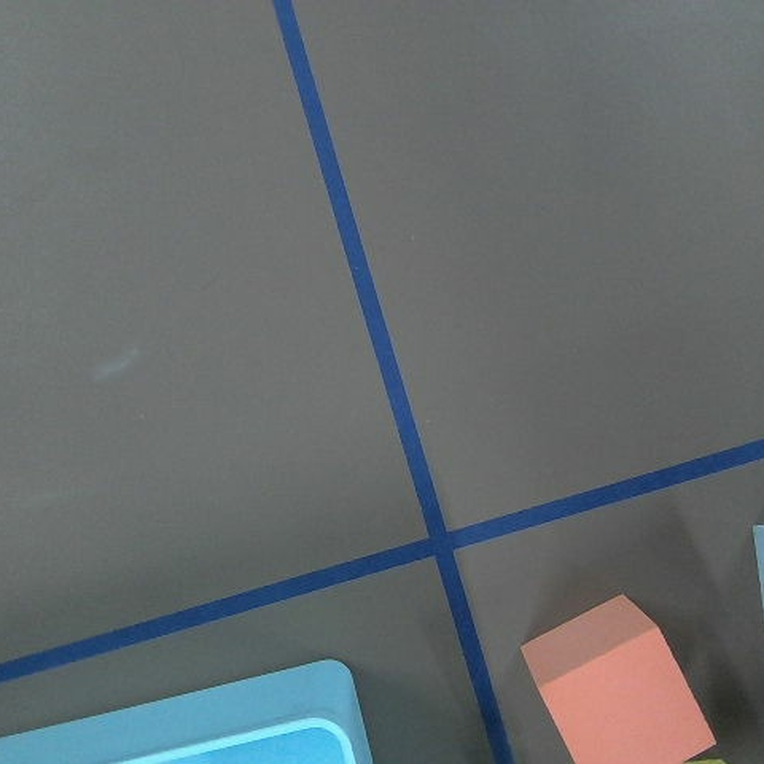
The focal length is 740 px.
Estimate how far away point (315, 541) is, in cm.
39.3
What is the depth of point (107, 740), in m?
0.342
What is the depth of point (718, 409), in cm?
39.5
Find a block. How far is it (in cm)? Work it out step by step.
Location: (615, 691)
Edge pixels: (558, 725), (677, 665)
Apparent size = √((677 - 558)² + (725 - 665)²) = 133 px
Physical size ≈ 6.0 cm
Depth = focal length · physical size / apparent size = 740 · 6.0 / 133 = 33.4 cm
